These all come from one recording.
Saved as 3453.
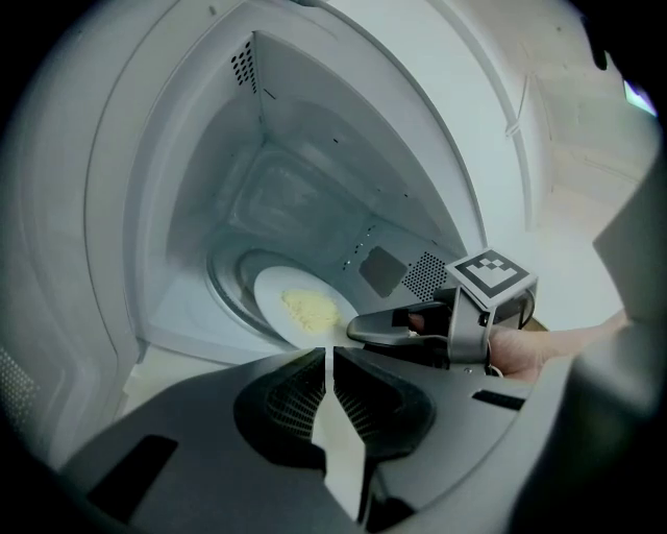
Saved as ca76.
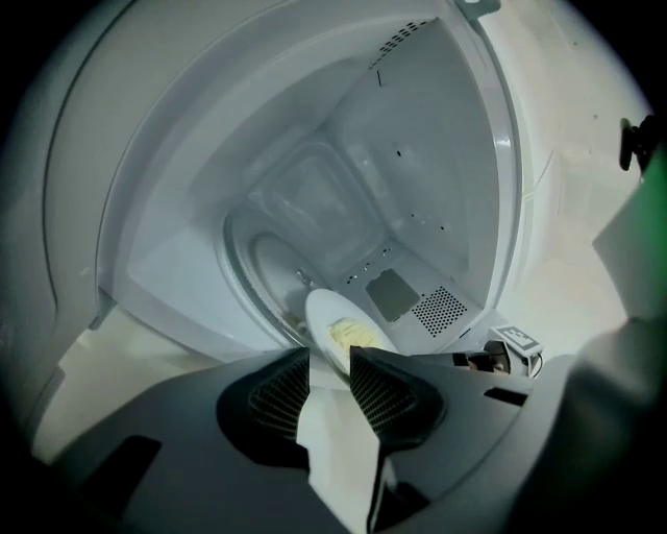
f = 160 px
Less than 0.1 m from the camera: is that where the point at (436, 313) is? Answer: No
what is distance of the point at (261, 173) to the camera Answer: 0.227 m
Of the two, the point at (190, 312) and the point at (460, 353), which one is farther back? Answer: The point at (460, 353)
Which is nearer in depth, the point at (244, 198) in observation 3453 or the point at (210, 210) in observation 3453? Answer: The point at (210, 210) in observation 3453
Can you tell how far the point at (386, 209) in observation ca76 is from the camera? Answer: 0.295 m
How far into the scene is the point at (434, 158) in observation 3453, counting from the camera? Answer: 0.078 m
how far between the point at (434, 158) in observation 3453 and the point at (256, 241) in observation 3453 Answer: 0.296 m
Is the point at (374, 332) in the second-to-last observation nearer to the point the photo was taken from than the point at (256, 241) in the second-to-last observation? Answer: Yes
